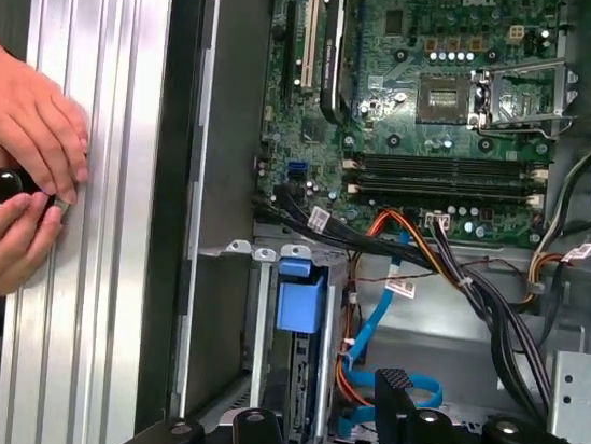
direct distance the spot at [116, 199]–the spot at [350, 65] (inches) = 11
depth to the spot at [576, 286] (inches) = 11
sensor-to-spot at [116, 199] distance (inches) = 18
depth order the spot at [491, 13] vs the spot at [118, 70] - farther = spot at [118, 70]
